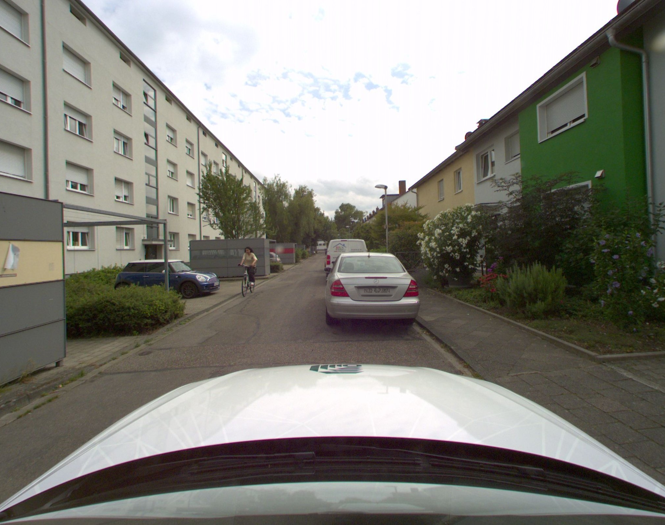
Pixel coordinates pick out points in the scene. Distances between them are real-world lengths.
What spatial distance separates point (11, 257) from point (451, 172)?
17.8m

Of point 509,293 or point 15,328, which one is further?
point 509,293

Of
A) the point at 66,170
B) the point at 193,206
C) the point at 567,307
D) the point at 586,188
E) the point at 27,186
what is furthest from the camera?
the point at 193,206

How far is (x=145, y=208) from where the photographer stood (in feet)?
69.4

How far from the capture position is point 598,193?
641 cm

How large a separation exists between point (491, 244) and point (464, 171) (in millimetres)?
8636

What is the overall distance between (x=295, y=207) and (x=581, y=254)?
1694 inches

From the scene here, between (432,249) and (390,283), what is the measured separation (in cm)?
425

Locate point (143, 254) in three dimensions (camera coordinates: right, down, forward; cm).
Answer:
(-1240, -53, 2075)

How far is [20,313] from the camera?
154 inches

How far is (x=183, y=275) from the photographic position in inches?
455

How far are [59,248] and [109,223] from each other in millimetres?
3414

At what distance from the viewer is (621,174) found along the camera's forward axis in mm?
6856

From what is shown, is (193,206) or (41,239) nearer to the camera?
(41,239)

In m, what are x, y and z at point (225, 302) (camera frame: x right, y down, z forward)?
(-3.37, 1.23, 10.07)

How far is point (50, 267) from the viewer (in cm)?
431

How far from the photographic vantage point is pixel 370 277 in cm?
562

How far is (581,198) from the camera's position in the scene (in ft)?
23.2

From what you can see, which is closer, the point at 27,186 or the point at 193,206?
the point at 27,186

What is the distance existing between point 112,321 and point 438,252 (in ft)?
26.7

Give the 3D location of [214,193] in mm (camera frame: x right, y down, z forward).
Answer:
(-8658, -5004, 23013)

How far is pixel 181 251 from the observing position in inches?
1029

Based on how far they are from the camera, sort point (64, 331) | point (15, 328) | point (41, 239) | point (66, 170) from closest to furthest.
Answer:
1. point (15, 328)
2. point (41, 239)
3. point (64, 331)
4. point (66, 170)
